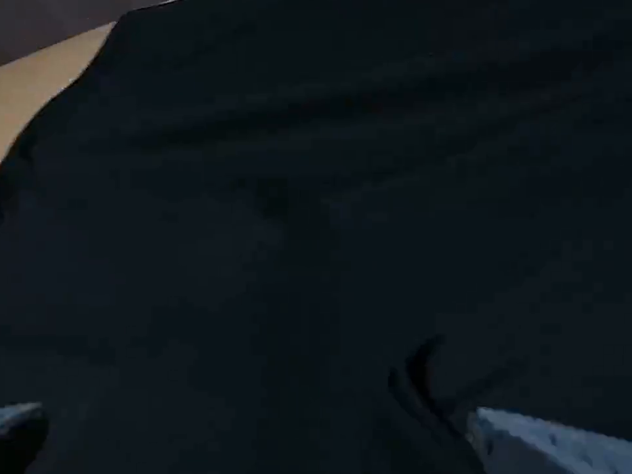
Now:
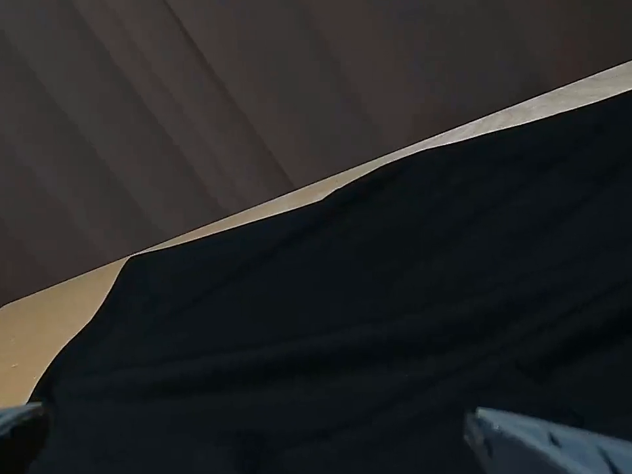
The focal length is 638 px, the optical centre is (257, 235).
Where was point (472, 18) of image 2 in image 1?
out of view
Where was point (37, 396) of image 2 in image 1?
[13, 157]
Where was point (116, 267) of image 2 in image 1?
[106, 28]
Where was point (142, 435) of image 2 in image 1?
[140, 188]
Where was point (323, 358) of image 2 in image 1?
[374, 97]
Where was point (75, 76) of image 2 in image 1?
out of view
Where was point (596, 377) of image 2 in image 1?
out of view
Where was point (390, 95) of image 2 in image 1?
out of view
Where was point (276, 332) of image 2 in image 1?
[309, 76]
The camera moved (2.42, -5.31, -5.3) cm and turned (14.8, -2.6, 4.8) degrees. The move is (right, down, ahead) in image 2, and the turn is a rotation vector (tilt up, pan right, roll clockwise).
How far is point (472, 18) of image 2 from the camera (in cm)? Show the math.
Match in image 1: out of view, so can't triangulate
Depth ≈ 92.0 cm
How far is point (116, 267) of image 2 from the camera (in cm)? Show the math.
Match in image 1: (106, 28)
Lens distortion: small
With the camera's turn undone = (106, 28) rotated by (-14.8, 2.6, -4.8) degrees = (133, 212)
Disparity in y = 212 − 267 = -55 px
Pixels from centre = 212 − 235 = -23 px
Depth = (focal length × move down − pixels from centre × move ahead) / disparity = (638 × (-5.31) − (-23) × (-5.3)) / (-55) = (-3387.78 − 121.9) / (-55) = -3509.68 / (-55) = 63.8 cm
